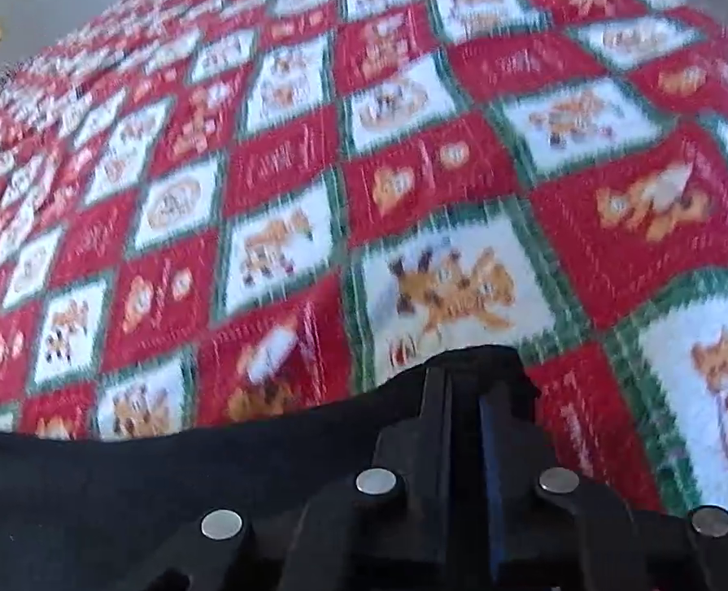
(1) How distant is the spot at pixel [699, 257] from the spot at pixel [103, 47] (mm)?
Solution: Straight line: 1104 mm.
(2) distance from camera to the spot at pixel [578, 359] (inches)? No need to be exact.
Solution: It's roughly 6 in from the lens.
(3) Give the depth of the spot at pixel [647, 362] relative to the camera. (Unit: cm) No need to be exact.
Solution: Close to 13 cm.
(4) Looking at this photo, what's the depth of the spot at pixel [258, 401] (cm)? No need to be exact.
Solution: I'd estimate 22 cm.
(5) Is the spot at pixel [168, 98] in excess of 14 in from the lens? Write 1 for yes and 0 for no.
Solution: 1
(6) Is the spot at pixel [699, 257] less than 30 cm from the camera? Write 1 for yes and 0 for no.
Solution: 1
